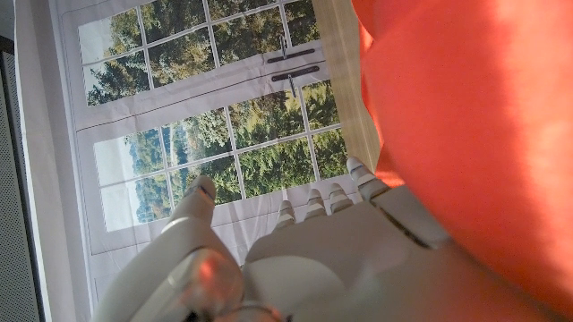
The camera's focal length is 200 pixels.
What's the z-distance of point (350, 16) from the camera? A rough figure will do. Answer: The camera is 29 centimetres from point (350, 16).
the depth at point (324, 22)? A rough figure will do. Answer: 44 centimetres.
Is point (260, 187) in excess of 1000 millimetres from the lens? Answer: No.
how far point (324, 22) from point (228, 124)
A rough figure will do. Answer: Best guess: 32 centimetres.
